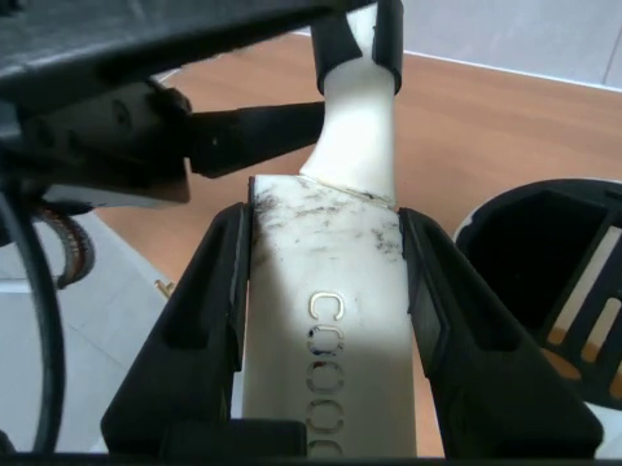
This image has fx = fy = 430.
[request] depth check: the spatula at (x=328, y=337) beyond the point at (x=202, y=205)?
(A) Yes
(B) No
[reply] (B) No
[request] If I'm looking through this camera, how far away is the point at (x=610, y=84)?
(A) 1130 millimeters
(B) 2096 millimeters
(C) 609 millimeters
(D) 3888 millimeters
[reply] (C) 609 millimeters
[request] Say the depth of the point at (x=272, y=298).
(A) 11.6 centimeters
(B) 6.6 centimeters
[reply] (A) 11.6 centimeters
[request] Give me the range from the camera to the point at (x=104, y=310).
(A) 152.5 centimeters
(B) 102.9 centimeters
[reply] (B) 102.9 centimeters
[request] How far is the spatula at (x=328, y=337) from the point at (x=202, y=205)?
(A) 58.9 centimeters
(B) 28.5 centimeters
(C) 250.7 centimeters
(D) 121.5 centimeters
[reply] (A) 58.9 centimeters
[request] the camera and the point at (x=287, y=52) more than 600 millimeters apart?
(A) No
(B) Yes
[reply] (B) Yes
